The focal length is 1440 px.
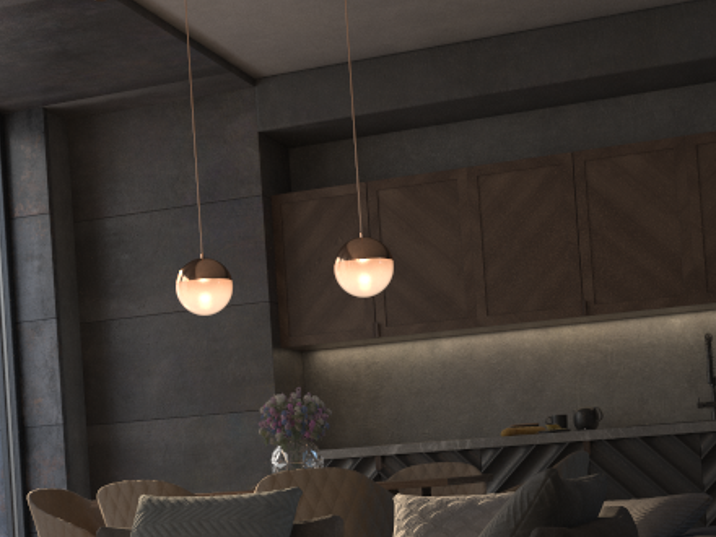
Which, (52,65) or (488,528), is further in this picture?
(52,65)

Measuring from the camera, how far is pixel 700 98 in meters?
7.94

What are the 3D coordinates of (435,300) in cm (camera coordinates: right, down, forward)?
(42, 18, 788)

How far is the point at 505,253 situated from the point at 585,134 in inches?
33.0

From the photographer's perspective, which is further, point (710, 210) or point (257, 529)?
point (710, 210)

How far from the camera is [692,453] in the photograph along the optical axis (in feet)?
23.4

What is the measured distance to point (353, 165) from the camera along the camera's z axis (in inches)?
334

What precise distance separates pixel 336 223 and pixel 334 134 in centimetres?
57

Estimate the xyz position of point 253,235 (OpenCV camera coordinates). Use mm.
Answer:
(-589, -183, 8102)

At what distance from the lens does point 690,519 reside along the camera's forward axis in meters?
3.48

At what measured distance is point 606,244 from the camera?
25.1 ft

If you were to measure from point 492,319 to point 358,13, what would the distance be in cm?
175

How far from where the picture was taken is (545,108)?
26.8ft

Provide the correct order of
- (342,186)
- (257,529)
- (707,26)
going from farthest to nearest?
(342,186) → (707,26) → (257,529)

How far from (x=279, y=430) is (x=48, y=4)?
2282 mm

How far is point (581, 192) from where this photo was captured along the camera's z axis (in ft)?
25.3

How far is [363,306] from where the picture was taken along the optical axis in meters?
8.01

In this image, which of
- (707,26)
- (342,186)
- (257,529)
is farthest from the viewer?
(342,186)

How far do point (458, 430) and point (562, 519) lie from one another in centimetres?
559

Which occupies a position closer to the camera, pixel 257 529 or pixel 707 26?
pixel 257 529

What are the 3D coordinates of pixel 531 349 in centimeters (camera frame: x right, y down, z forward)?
(96, 45, 804)

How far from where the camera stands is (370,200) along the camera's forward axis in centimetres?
805

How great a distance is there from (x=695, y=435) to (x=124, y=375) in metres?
3.21
